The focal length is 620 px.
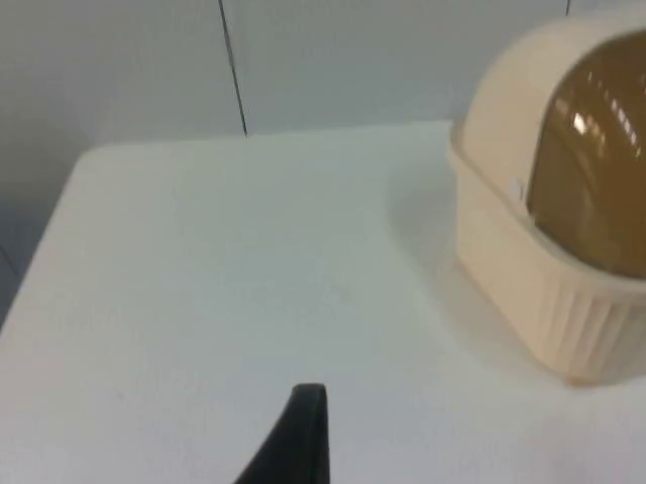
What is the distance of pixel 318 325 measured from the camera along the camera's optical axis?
56.5 centimetres

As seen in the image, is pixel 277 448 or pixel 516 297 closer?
pixel 277 448

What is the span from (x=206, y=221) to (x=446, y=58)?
350 millimetres

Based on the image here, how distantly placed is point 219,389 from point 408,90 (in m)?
0.46

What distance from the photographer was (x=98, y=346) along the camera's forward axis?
561 mm

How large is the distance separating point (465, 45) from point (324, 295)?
368 mm

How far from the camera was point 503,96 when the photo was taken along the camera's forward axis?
48.5cm

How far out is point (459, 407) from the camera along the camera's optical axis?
0.49m

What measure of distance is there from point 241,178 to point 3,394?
1.144 feet

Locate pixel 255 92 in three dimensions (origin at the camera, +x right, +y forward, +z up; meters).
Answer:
(-0.088, 0.771, 0.200)

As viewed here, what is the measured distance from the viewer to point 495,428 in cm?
47.6

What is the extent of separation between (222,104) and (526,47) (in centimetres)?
42.2

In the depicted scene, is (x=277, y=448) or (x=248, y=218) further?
(x=248, y=218)

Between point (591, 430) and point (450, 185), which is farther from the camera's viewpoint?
point (450, 185)

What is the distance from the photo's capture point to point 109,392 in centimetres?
52.1

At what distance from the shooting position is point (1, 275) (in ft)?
3.17

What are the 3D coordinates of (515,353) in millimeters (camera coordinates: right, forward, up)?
(160, 528, -86)

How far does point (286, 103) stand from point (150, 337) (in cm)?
36.3

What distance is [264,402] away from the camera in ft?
1.66

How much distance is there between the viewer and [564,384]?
50.2 centimetres

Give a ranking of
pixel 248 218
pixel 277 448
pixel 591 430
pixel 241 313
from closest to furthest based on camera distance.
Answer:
1. pixel 277 448
2. pixel 591 430
3. pixel 241 313
4. pixel 248 218

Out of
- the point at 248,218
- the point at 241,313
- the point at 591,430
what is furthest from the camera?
the point at 248,218

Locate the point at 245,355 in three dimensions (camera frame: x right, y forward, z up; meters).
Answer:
(-0.071, 0.542, -0.090)
